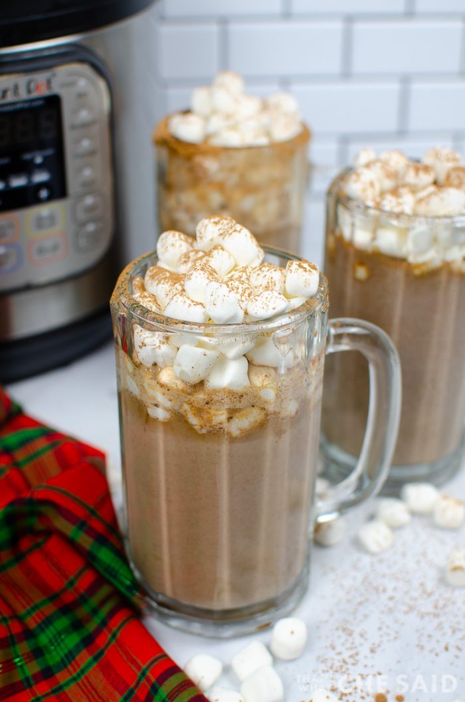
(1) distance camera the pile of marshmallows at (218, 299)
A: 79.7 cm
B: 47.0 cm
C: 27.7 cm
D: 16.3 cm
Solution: B
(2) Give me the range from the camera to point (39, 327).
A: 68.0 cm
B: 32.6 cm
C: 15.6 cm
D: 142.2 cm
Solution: A
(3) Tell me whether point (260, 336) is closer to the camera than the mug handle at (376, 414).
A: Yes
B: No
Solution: A
